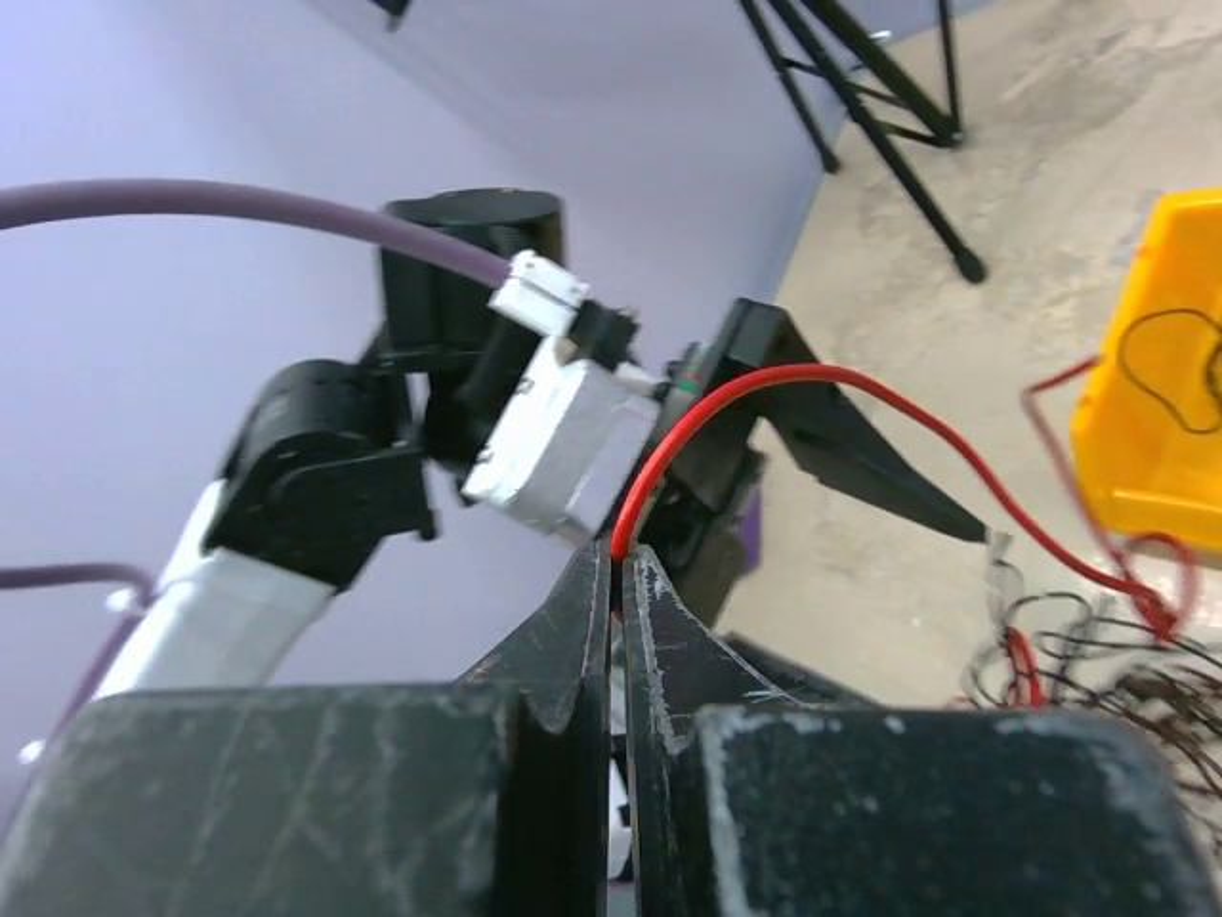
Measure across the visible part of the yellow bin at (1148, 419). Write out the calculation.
Real size ≈ 16.3 cm
Opposite edges: (1146, 230), (1146, 532)
Size in the image = 532 - 230 = 302 px
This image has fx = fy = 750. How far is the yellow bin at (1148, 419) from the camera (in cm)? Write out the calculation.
Depth = focal length * real size / size in the image = 750 * 16.3 / 302 = 40.5 cm
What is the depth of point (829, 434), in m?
0.250
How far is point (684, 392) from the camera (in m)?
0.231
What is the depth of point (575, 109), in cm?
71.6
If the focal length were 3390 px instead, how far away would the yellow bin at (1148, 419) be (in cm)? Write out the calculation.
Depth = focal length * real size / size in the image = 3390 * 16.3 / 302 = 183.0 cm
